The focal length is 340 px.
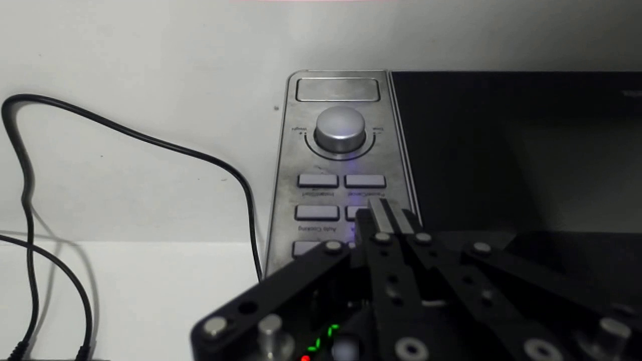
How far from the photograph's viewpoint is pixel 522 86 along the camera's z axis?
0.825ft

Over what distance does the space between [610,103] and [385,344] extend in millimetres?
270

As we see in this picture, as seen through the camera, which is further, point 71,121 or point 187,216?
point 187,216

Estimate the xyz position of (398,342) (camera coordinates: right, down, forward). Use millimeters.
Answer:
(17, 34, 72)

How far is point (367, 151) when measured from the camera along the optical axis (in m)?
0.210

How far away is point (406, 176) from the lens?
0.649 feet

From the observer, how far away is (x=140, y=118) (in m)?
0.327

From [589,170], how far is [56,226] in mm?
607

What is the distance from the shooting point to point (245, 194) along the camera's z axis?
41.1 centimetres

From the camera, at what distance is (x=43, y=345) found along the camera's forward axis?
1.430 ft

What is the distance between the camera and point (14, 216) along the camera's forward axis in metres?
0.466

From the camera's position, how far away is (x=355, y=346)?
7.9cm

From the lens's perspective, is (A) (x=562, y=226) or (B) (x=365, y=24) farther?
(B) (x=365, y=24)

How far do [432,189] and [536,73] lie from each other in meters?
0.149

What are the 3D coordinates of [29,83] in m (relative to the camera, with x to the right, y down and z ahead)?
(-0.248, -0.084, 0.298)

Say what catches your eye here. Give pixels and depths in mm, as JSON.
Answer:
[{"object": "round knob", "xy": [340, 128], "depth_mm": 209}]

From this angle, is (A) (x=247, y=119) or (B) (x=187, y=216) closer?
(A) (x=247, y=119)

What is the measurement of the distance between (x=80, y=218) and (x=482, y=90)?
50.6cm
